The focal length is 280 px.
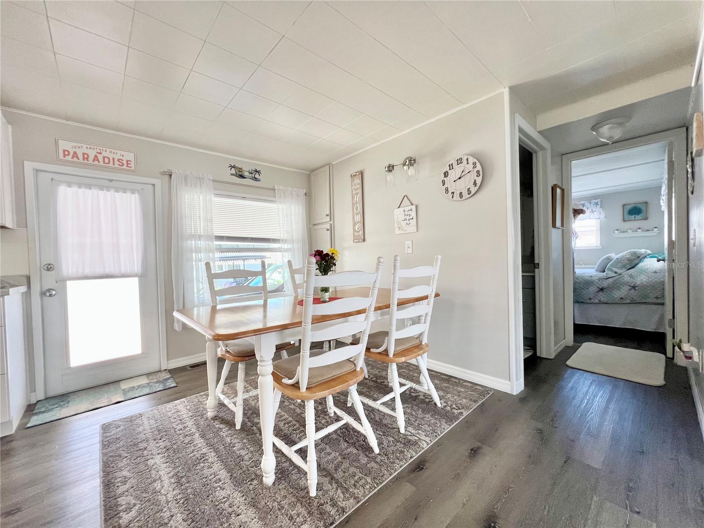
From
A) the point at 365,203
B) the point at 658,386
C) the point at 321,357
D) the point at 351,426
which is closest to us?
the point at 321,357

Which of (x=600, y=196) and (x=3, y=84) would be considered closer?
(x=3, y=84)

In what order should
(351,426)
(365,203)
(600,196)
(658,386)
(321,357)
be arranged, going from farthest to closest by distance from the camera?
(600,196) > (365,203) > (658,386) > (351,426) > (321,357)

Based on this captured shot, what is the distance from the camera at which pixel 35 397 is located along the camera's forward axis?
7.72ft

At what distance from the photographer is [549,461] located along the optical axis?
1503mm

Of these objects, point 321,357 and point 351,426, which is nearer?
point 321,357

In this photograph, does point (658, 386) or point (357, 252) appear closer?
point (658, 386)

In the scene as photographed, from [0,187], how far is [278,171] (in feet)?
8.19

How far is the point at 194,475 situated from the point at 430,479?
1212 millimetres

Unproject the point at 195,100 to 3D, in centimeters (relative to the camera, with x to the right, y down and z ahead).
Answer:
(-125, -130, 227)

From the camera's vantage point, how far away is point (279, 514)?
48.7 inches

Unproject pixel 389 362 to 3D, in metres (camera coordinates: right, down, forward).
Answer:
(0.23, 0.62, 1.79)

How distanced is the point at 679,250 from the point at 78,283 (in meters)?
5.59

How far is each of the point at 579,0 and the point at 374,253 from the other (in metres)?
2.43

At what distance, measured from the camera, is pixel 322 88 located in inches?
84.8

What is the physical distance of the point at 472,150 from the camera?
96.3 inches

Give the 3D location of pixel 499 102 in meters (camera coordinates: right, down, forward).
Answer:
(1.18, -1.29, 2.28)

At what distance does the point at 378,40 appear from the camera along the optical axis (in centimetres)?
169

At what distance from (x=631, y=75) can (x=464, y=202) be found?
55.1 inches

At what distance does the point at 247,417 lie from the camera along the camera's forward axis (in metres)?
2.02

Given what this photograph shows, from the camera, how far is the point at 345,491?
1.35 metres

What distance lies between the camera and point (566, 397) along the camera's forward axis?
7.19ft

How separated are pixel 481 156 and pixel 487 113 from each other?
0.34m
